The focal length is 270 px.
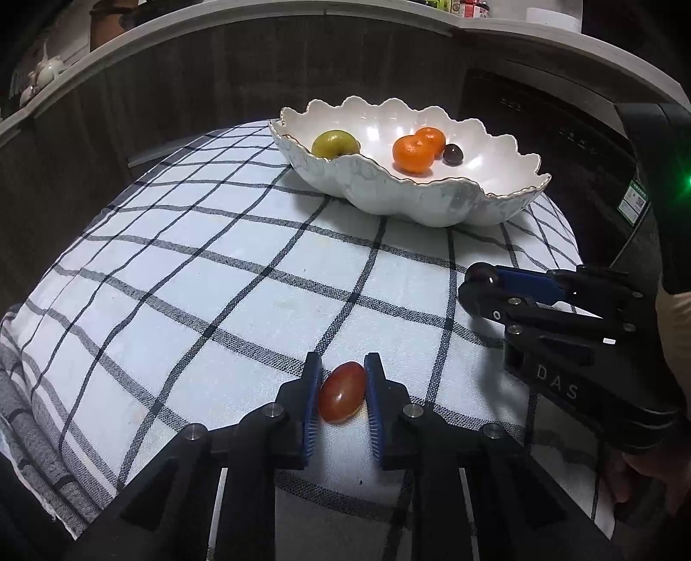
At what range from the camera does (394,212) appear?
0.605 ft

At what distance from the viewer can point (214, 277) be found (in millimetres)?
165

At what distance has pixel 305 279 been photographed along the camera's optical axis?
168mm

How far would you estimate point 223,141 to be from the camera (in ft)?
1.124

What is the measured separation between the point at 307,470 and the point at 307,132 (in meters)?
0.315

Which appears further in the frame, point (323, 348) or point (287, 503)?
point (323, 348)

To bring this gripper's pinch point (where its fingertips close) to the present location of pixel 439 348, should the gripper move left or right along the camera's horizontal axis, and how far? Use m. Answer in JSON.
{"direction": "right", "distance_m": 0.054}

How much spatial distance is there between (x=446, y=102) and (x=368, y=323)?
2.622 feet

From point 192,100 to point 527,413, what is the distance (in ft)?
2.688

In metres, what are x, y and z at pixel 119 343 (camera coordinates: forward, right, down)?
(0.123, -0.142, 0.031)

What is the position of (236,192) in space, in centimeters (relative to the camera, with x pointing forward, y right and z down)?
(23.9, -10.7, -10.3)

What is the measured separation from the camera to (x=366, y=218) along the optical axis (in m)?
0.215

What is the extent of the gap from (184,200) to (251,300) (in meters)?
0.168

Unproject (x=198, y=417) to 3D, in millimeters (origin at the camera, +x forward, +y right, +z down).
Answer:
(105, -69, 60)

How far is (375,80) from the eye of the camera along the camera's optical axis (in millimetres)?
533

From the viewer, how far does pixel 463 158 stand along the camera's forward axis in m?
0.288

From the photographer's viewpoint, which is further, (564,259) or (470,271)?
(564,259)

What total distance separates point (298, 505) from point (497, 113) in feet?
2.495

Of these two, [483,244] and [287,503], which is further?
[483,244]

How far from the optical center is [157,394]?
108 millimetres

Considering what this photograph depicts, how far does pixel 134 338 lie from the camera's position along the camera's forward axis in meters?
0.127

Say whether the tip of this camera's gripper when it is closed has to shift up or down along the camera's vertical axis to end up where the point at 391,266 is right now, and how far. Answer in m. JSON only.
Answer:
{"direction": "up", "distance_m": 0.054}

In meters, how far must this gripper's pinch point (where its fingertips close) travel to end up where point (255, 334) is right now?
0.049

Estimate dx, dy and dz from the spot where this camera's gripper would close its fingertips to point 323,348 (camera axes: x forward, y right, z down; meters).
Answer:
(0.006, -0.009, -0.007)

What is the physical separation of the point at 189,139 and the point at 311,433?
0.776 metres

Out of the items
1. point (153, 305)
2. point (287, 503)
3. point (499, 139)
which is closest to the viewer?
point (287, 503)

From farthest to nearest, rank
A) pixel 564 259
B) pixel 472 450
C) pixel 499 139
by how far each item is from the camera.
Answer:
1. pixel 499 139
2. pixel 564 259
3. pixel 472 450
